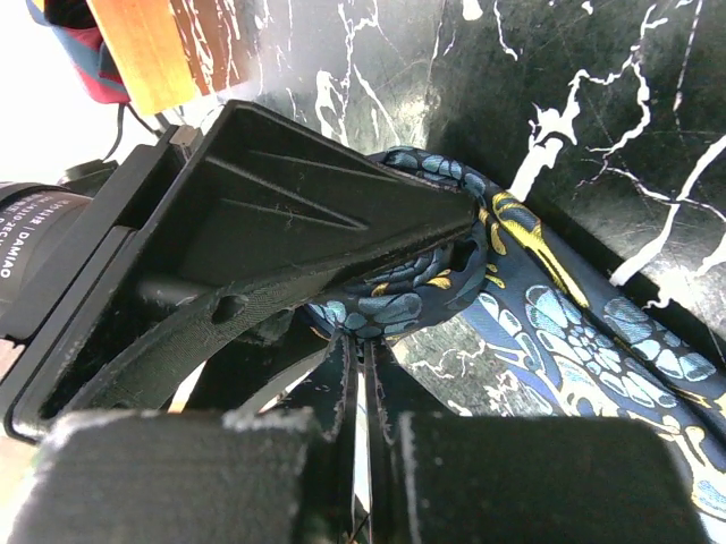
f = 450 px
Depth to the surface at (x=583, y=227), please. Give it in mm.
Around 114 millimeters.
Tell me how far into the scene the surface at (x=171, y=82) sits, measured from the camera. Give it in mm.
I'd estimate 345 millimeters.
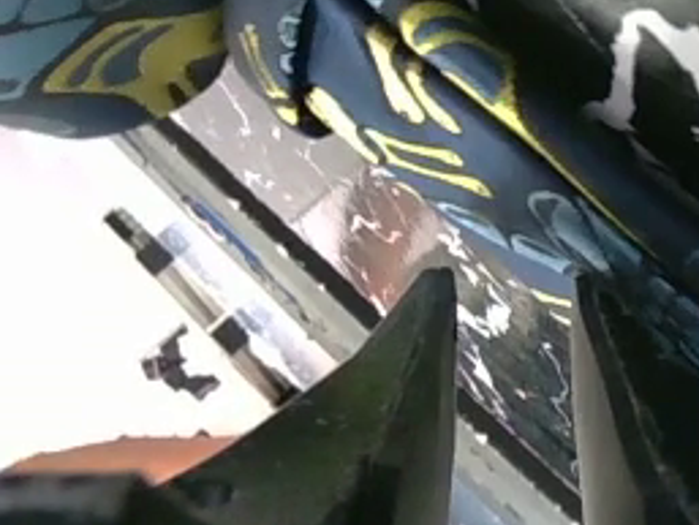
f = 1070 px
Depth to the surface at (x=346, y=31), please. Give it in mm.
Around 129 millimeters.
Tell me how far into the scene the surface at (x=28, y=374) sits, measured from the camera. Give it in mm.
I'd estimate 2682 millimeters.
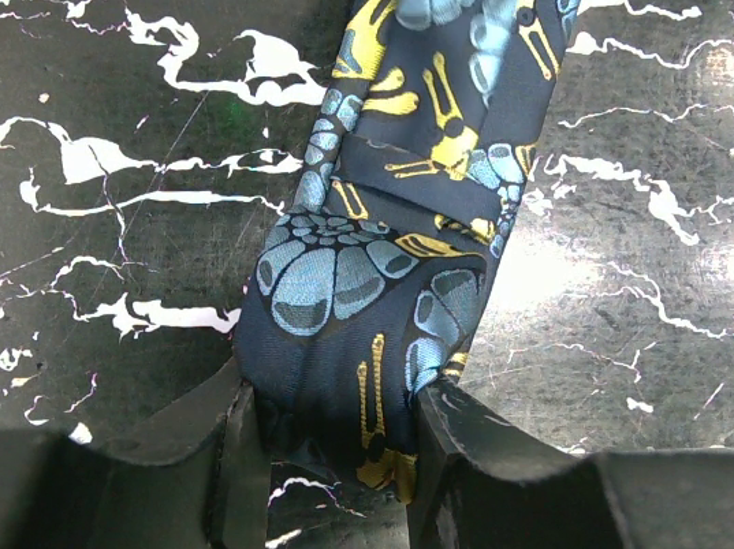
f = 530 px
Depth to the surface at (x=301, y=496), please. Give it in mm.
Around 151 millimeters.
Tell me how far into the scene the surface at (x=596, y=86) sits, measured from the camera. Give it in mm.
I'd estimate 170 millimeters.
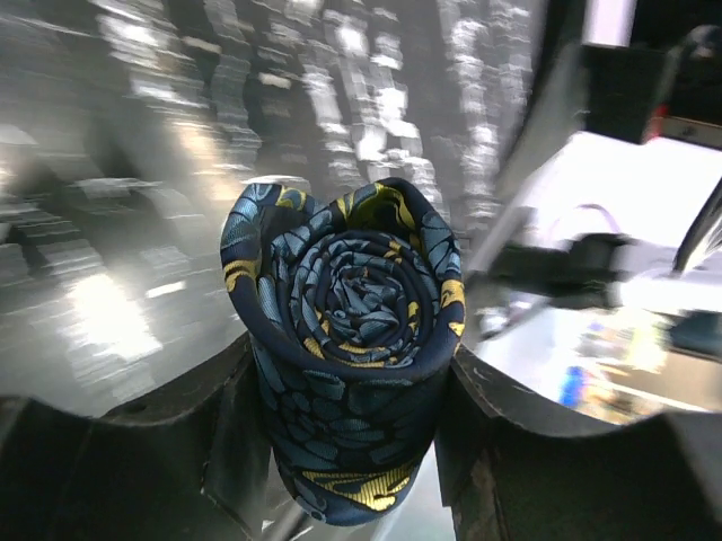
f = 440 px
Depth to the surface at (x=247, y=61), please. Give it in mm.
Around 241 millimeters.
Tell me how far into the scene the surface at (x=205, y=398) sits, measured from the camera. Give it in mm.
I'd estimate 81 millimeters.
